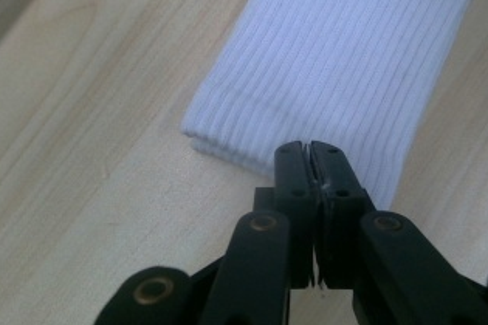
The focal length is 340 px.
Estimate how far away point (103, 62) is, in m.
0.13
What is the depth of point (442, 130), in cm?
12.5
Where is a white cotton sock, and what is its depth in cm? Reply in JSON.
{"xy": [323, 75], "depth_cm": 10.9}
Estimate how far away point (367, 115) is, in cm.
10.7
